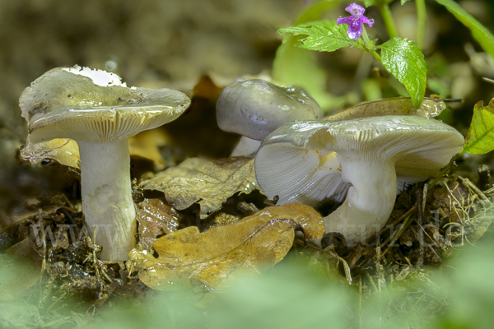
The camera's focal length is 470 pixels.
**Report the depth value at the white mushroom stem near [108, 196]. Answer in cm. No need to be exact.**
20 cm from the camera.

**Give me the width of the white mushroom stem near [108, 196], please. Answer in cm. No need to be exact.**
Something like 2 cm.

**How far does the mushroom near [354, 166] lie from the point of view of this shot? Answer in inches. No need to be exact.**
That's 8 in.

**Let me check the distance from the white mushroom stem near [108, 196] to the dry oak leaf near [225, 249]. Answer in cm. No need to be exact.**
About 6 cm.

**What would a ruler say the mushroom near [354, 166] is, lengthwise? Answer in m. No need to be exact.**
around 0.09 m

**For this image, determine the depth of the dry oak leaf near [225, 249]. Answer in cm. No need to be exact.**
Roughly 19 cm.

